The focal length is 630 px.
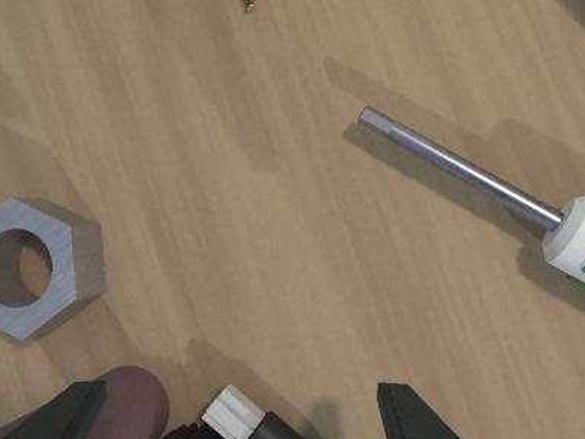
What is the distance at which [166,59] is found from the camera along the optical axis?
21.0 centimetres

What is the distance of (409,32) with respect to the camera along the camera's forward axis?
0.644 feet

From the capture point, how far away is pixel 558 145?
7.44 inches

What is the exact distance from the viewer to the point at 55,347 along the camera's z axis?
0.711ft

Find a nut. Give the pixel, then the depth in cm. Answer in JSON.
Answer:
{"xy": [2, 275], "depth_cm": 20.9}

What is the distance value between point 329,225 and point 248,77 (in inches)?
2.17

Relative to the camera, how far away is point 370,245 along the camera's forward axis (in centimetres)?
19.9

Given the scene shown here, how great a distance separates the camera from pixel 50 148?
0.217 metres

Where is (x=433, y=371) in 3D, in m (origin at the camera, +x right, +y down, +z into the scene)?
(0.043, 0.046, 0.195)

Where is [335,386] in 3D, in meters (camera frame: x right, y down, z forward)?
(0.013, 0.052, 0.200)

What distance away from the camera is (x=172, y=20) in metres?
0.210

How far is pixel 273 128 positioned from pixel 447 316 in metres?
0.080

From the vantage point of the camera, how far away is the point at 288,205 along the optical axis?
7.99 inches
